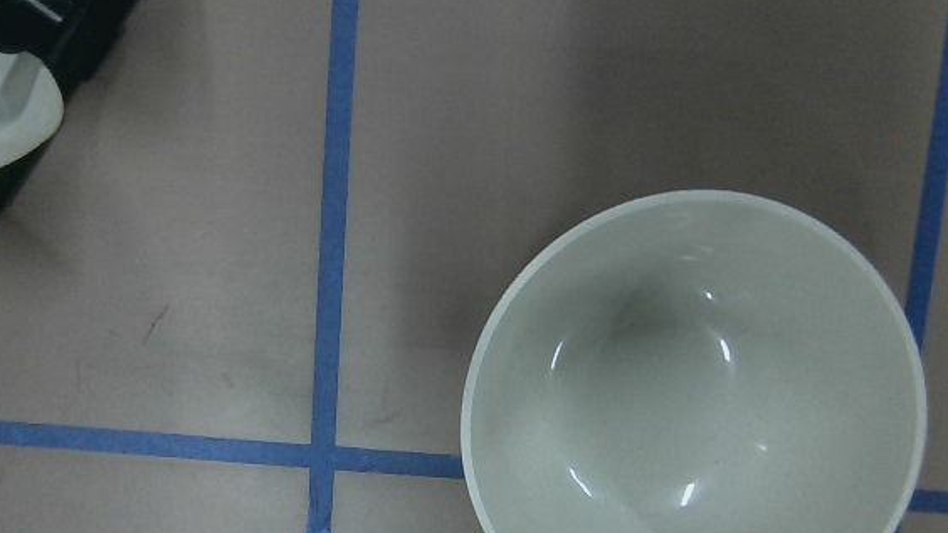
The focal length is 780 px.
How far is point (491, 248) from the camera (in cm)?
27.1
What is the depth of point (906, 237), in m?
0.275
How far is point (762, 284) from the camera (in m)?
0.264
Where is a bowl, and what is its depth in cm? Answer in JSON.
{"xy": [696, 421], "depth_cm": 28.1}
